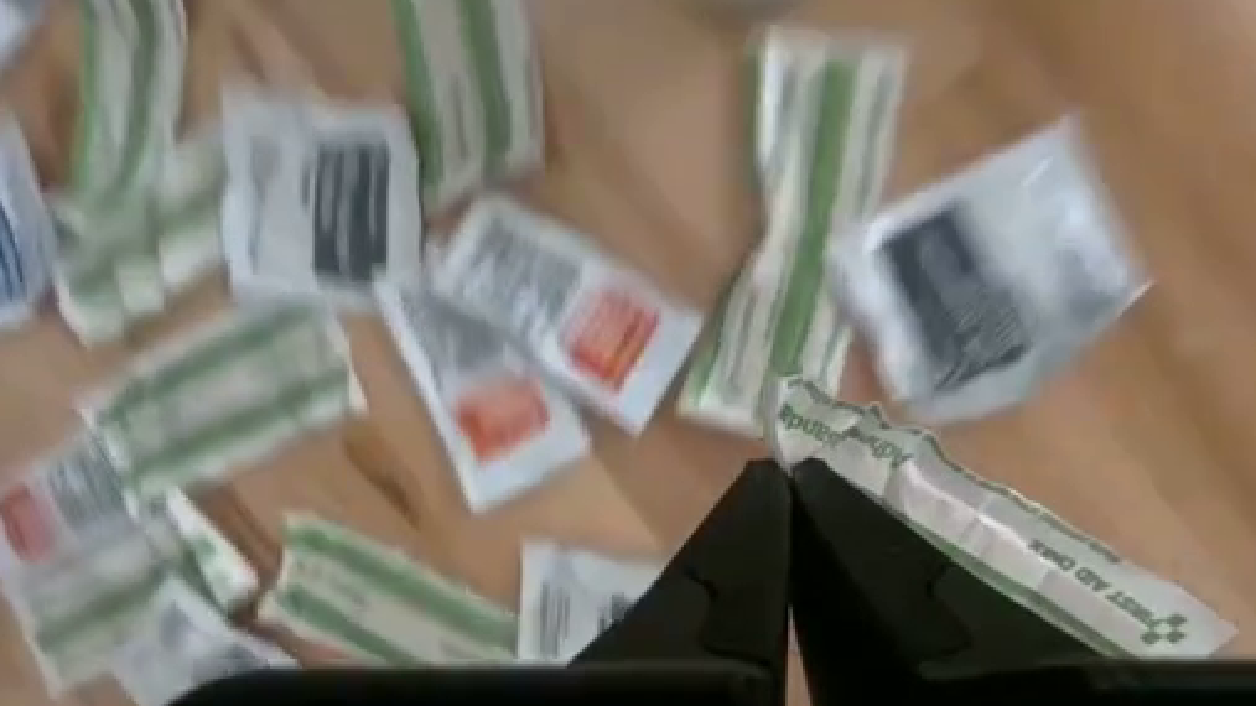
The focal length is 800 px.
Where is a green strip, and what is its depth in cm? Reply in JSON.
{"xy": [442, 600], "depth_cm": 20.8}
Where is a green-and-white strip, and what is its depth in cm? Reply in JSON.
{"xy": [828, 78], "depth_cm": 17.5}
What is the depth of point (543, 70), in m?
0.191
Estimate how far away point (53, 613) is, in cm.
23.6
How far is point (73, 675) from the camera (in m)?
0.236
